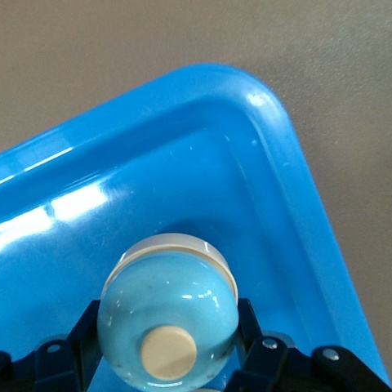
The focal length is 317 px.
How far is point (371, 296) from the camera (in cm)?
16.7
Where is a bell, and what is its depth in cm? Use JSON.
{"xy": [170, 315], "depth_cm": 11.6}
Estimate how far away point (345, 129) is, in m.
0.156
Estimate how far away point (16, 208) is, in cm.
16.7
